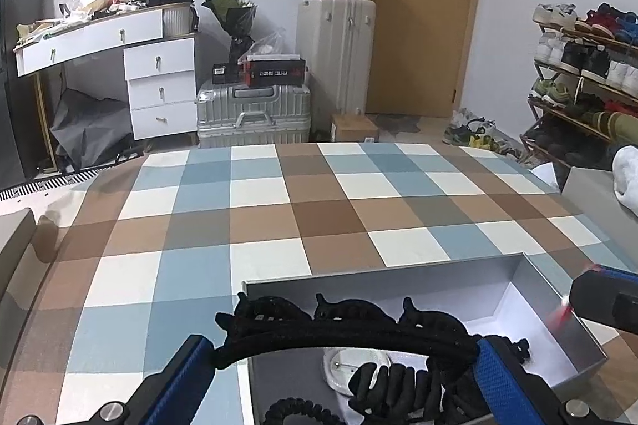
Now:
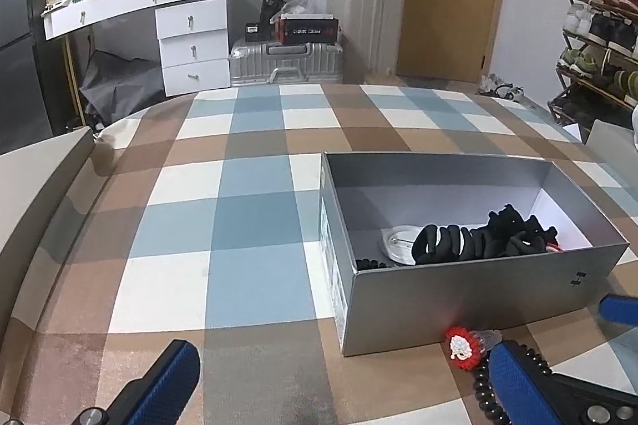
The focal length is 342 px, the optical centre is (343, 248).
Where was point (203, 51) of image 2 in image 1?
[171, 93]
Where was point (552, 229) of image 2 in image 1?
[522, 342]
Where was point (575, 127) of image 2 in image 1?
[550, 168]
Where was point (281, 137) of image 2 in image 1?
[225, 219]
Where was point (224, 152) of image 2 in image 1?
[164, 239]
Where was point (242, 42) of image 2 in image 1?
[209, 85]
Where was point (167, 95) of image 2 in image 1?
[135, 138]
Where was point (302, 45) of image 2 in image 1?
[268, 88]
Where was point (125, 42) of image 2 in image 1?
[96, 80]
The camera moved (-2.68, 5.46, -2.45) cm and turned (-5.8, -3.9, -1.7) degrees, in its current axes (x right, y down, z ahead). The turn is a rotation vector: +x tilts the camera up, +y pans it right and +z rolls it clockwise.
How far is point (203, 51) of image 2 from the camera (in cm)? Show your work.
Same point in image 1: (171, 93)
Lens distortion: too large to triangulate
Depth by eye ~ 131.0 cm
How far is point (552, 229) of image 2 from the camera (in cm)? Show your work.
Same point in image 1: (522, 342)
Lens distortion: too large to triangulate
Depth by eye ~ 21.3 cm
